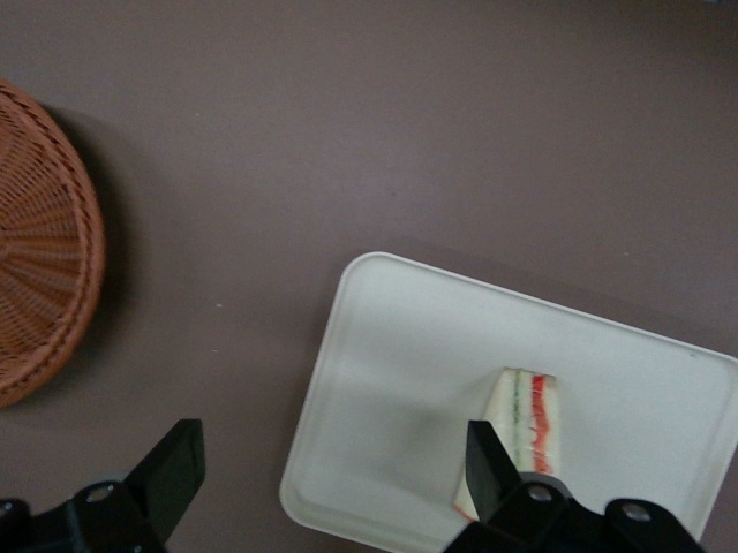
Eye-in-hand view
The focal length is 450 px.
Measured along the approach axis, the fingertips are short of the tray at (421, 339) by 0.24 m.
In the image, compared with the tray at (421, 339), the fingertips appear lower.
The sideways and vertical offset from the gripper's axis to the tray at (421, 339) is 0.06 m to the right and 0.04 m down.
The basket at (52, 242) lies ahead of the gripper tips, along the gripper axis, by 0.24 m.
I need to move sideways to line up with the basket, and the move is 0.27 m to the left.
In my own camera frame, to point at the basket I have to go up.
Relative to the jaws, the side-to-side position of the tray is 0.06 m to the right.
